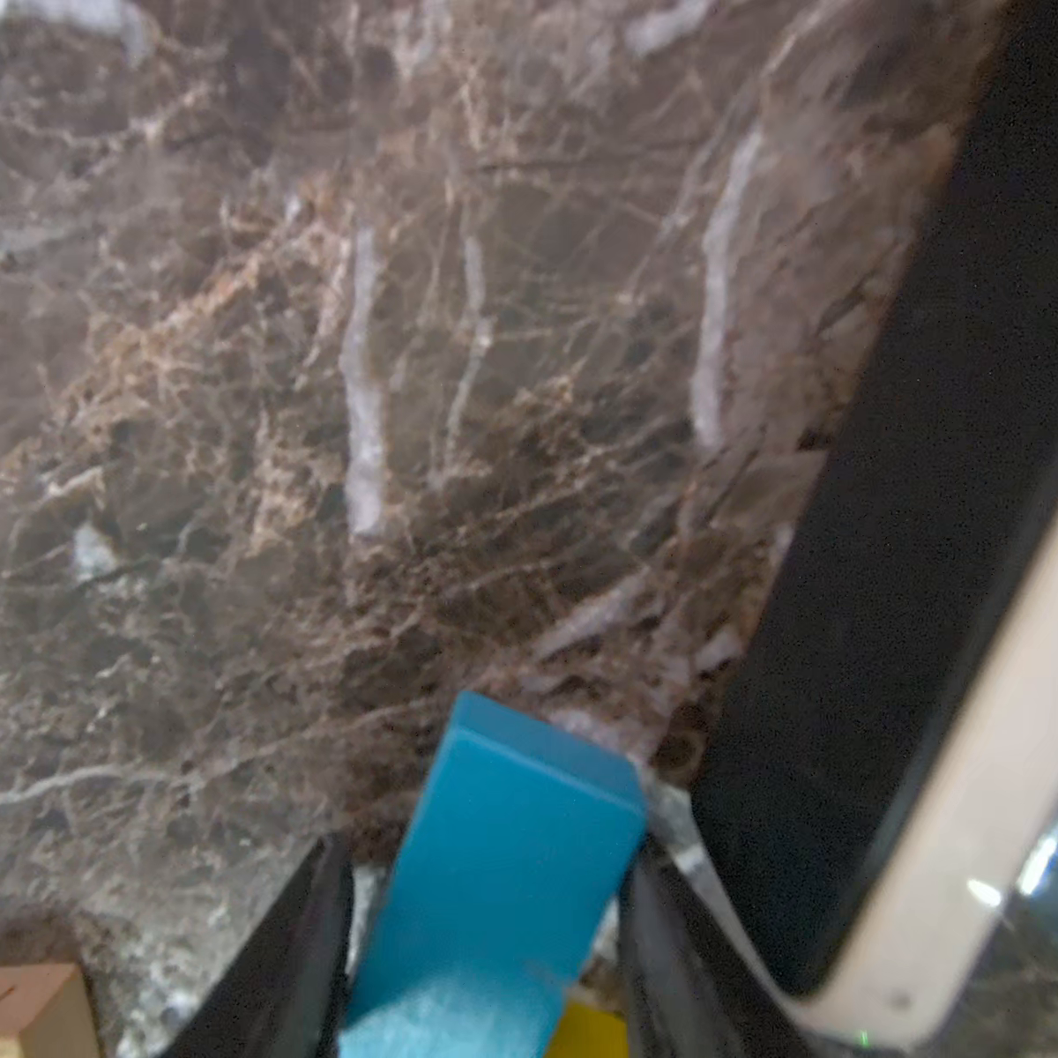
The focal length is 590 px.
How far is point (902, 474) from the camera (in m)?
0.068
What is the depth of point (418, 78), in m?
0.085
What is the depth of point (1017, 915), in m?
0.094
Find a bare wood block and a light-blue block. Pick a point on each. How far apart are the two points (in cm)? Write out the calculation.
Bare wood block: pixel (2, 1011), depth ≈ 9.8 cm
Light-blue block: pixel (530, 809), depth ≈ 8.0 cm
Difference across the image ≈ 9.4 cm
Depth difference = 9.8 - 8.0 = 1.8 cm
Total distance = √(difference across the image² + depth difference²) = √(9.4² + 1.8²) = 9.6 cm
